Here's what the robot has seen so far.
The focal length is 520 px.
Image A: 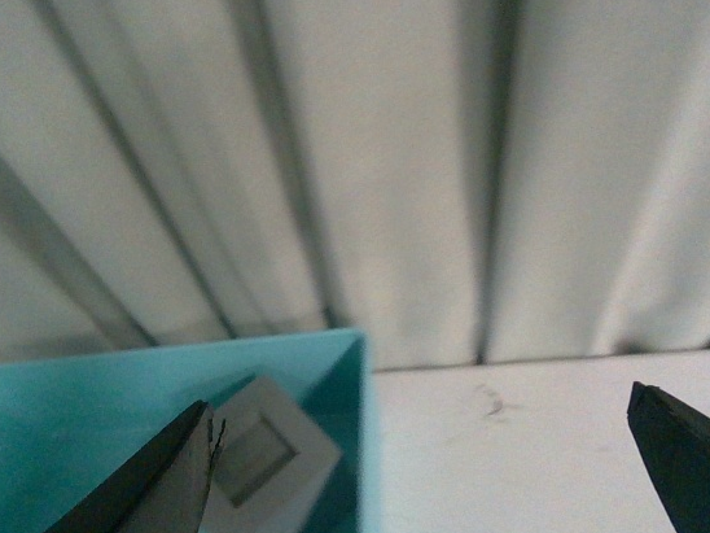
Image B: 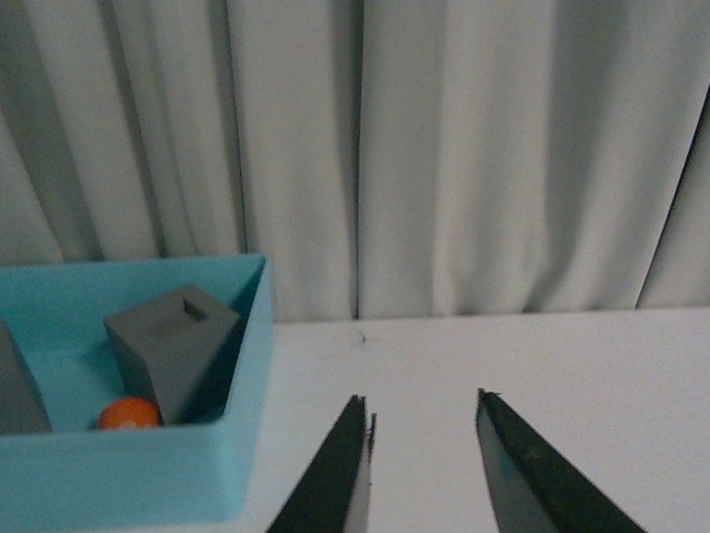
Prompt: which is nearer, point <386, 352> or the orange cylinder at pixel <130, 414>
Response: the orange cylinder at pixel <130, 414>

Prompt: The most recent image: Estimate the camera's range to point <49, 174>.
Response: 526 mm

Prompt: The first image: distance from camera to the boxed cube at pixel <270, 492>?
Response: 312 mm

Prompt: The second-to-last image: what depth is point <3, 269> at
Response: 373 mm

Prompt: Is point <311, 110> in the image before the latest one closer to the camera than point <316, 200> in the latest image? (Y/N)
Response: Y

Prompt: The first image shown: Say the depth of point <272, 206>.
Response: 313 mm

